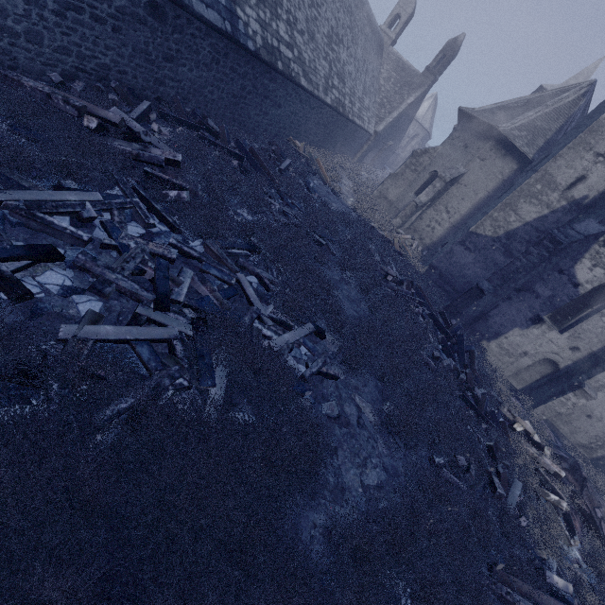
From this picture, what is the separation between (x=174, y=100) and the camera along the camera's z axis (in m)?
9.14

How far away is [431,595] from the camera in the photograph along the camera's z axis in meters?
3.97

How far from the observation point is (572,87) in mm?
16016

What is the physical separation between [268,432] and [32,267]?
12.2 feet

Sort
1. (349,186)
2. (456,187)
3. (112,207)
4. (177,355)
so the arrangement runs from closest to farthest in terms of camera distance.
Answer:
(177,355) < (112,207) < (456,187) < (349,186)

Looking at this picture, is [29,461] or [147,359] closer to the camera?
[29,461]

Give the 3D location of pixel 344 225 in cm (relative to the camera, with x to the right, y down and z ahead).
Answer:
(183, -336, 1320)

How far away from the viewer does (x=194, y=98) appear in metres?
9.73

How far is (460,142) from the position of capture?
1803 cm

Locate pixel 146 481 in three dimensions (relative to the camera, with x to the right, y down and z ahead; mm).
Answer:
(-1510, 1740, 2938)

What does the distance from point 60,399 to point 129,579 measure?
5.85 ft

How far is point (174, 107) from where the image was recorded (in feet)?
30.3

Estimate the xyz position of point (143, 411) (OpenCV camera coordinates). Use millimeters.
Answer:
(-1798, 1232, 3414)

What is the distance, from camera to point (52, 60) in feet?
20.7

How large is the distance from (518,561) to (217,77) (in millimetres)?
14320

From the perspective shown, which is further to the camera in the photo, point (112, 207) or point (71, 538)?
point (112, 207)

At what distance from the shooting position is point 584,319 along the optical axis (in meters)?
11.9

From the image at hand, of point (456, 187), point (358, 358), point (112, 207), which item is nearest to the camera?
point (112, 207)

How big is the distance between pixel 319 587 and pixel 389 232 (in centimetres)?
1566

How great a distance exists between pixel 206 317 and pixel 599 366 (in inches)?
572

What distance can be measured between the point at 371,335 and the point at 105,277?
18.1 feet

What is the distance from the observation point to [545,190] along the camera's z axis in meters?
12.9

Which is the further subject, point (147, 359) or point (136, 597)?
point (147, 359)
